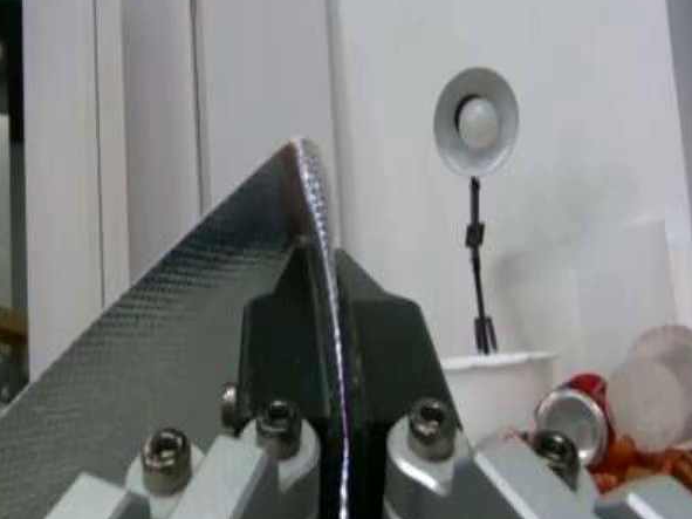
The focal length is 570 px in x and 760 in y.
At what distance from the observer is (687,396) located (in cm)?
48.1

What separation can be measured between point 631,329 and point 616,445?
0.493 metres

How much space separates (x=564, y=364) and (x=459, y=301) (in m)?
0.280

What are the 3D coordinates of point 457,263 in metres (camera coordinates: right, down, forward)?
(0.246, 0.007, 1.322)

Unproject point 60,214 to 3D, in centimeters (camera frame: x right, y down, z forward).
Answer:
(-64.7, -7.5, 122.3)

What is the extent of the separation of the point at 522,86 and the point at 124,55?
96.6cm

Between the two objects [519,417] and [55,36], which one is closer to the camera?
[519,417]

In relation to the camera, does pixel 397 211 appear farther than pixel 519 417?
Yes

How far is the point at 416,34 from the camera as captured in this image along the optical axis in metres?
1.419

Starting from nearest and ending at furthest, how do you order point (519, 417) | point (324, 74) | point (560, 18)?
point (519, 417) → point (560, 18) → point (324, 74)

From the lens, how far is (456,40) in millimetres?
1311

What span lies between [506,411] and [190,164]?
945 millimetres

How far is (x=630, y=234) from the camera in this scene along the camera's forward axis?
0.934m

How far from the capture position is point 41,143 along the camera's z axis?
1310 millimetres

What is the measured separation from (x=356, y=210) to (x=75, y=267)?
0.775m

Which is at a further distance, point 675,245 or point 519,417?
point 675,245

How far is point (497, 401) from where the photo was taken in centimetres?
78.3

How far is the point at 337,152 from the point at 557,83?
71.3 cm

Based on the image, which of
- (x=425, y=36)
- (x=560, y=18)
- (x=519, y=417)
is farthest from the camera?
(x=425, y=36)

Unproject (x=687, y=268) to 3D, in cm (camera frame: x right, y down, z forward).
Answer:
(50.8, 1.1, 91.8)

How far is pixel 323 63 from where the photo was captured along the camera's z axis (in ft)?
5.512

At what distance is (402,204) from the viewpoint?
1.472m

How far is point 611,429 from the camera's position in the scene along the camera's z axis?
50.7 centimetres
